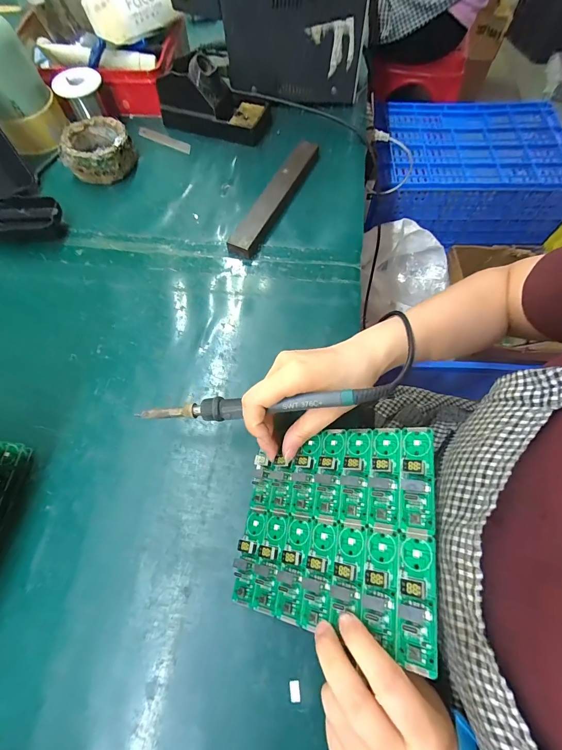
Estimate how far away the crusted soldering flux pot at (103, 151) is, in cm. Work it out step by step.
Edges: (59, 152), (137, 152)
True span ~ 10.7 cm
Span in pixels = 137 - 59 = 78 px
Focal length ~ 340 px
Depth = focal length * true span / span in pixels = 340 * 10.7 / 78 = 46.6 cm
